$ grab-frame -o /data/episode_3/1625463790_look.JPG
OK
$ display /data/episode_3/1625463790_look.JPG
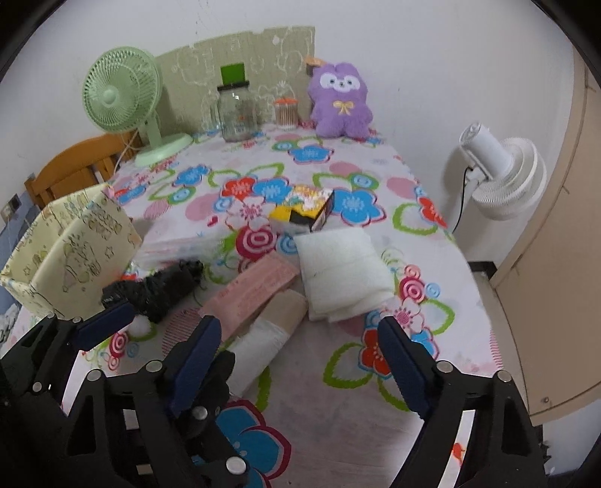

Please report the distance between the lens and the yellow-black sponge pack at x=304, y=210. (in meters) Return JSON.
{"value_m": 0.242}

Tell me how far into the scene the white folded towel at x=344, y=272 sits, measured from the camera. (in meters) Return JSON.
{"value_m": 0.184}

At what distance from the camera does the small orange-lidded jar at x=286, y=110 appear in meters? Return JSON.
{"value_m": 0.466}

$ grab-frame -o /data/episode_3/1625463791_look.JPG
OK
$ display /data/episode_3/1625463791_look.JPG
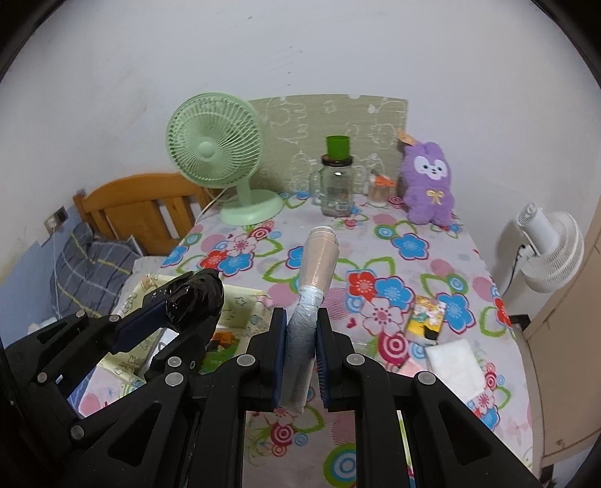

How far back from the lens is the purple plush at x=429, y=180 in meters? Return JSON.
{"value_m": 0.460}

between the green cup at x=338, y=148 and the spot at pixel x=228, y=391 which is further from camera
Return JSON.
{"value": "green cup at x=338, y=148"}

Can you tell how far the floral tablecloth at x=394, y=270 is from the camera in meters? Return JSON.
{"value_m": 0.394}

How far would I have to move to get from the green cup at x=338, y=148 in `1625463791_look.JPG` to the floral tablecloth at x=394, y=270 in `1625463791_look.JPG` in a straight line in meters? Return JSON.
{"value_m": 0.275}

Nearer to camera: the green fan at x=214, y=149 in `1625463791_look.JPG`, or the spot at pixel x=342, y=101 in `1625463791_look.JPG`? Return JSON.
{"value": "green fan at x=214, y=149 in `1625463791_look.JPG`"}

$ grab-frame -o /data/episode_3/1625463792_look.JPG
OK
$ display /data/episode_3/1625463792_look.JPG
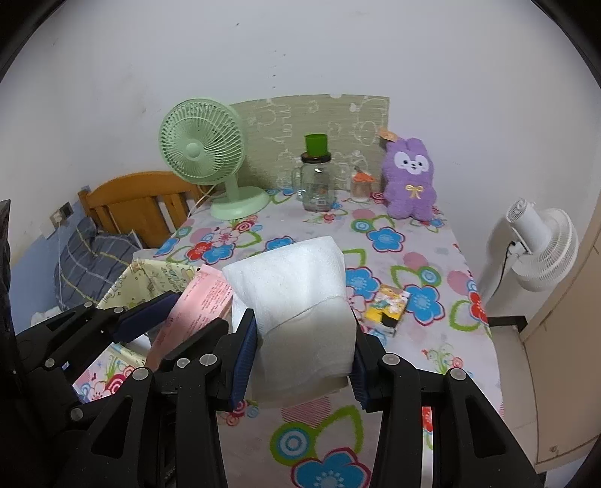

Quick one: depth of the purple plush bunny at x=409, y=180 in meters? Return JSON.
{"value_m": 0.480}

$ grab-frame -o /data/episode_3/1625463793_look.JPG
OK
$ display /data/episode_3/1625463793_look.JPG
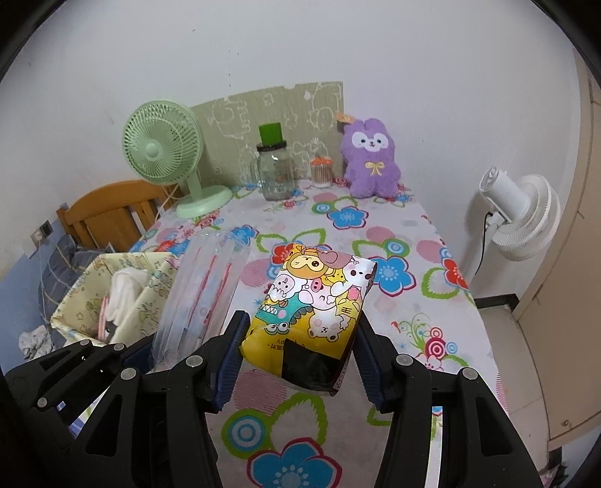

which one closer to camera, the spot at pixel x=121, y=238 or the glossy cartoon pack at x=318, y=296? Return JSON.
{"value": "glossy cartoon pack at x=318, y=296"}

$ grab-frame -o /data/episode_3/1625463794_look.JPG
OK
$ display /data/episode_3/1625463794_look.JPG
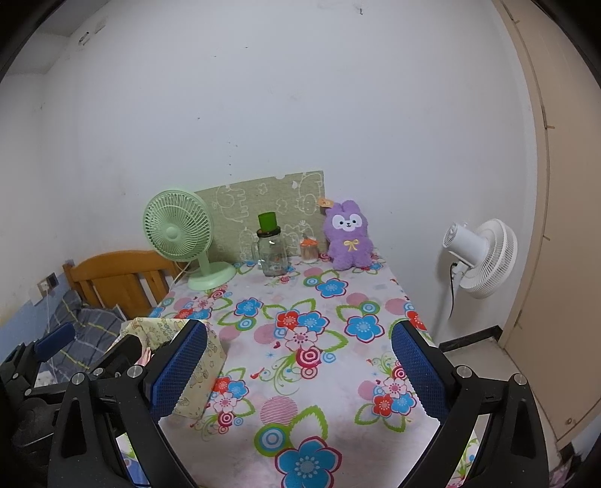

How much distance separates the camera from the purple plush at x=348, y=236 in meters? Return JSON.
{"value_m": 0.666}

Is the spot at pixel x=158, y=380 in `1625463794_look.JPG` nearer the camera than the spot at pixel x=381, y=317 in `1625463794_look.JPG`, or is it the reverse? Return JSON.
{"value": "spot at pixel x=158, y=380 in `1625463794_look.JPG`"}

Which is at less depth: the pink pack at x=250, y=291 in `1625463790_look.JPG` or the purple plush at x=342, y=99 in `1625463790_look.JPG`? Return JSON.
{"value": "pink pack"}

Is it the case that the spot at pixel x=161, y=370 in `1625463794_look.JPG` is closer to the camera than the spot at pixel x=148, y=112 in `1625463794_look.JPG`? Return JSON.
{"value": true}

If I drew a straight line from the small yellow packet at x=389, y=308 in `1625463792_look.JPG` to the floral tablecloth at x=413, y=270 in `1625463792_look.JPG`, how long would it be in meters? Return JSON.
{"value_m": 0.127}

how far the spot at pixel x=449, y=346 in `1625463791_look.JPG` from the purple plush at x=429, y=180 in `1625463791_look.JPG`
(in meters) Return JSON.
{"value_m": 0.384}

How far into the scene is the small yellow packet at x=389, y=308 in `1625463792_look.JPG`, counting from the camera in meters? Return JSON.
{"value_m": 0.307}

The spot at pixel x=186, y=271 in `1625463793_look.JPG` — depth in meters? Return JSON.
{"value_m": 0.132}

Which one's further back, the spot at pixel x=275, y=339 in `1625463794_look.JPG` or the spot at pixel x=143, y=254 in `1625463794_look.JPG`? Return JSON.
{"value": "spot at pixel x=143, y=254 in `1625463794_look.JPG`"}

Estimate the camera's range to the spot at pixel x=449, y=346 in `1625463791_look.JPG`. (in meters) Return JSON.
{"value_m": 0.244}

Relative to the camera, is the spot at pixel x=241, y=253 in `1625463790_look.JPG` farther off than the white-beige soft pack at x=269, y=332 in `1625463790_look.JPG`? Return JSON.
{"value": true}

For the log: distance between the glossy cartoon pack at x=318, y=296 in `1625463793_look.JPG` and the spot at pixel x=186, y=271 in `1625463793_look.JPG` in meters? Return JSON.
{"value_m": 0.083}

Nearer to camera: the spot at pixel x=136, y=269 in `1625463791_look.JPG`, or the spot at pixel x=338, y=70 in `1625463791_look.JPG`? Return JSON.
{"value": "spot at pixel x=338, y=70 in `1625463791_look.JPG`"}

